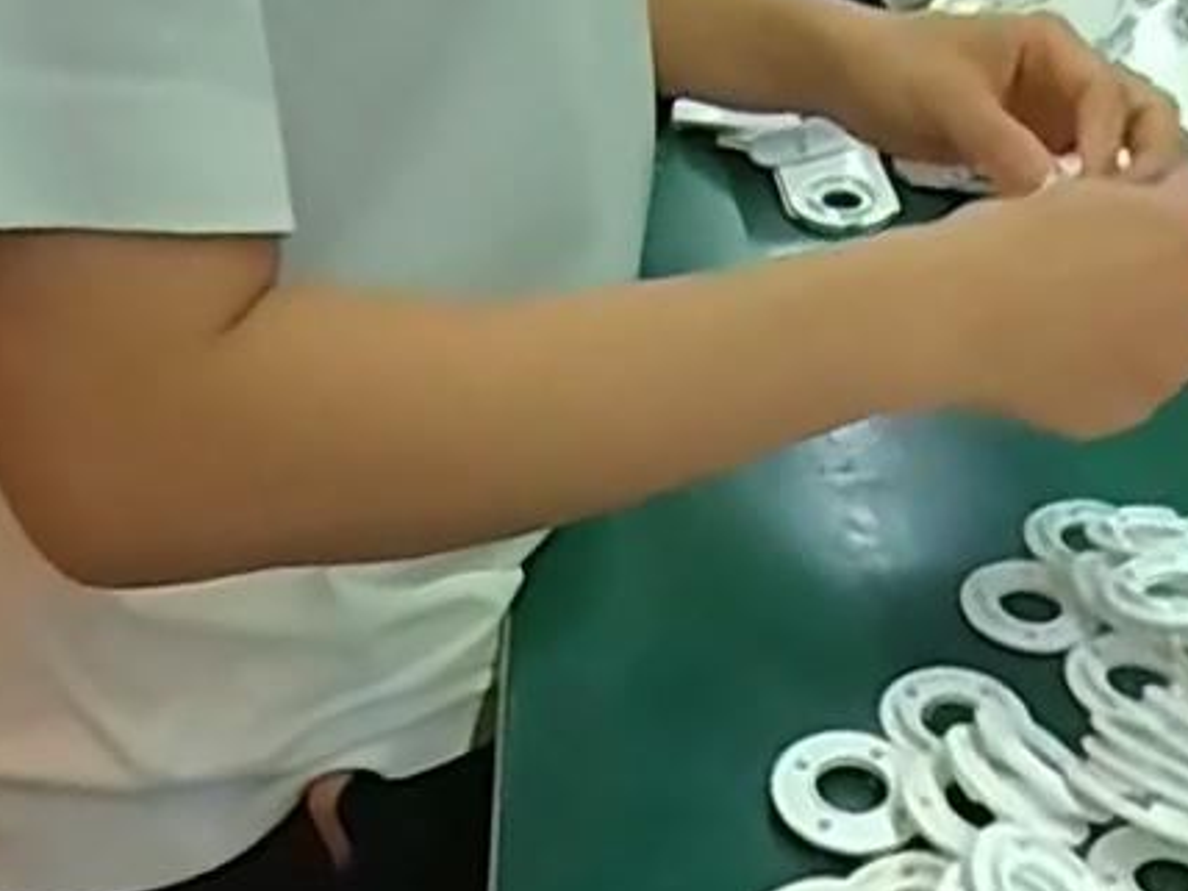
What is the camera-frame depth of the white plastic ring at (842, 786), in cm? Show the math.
Edges: (769, 795), (903, 795)
True size parallel to the image plane ≈ 3.8 cm
Size in pixels = 903 - 769 = 134 px
Focal length ≈ 1580 px
Depth = focal length * true size / size in pixels = 1580 * 3.8 / 134 = 44.8 cm
